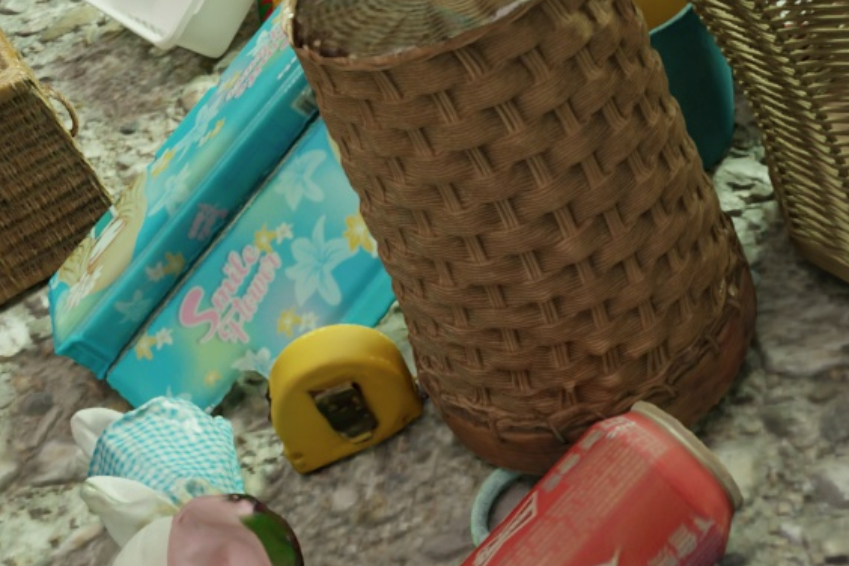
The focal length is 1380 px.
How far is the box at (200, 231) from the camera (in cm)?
67.5
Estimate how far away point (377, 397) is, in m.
0.588
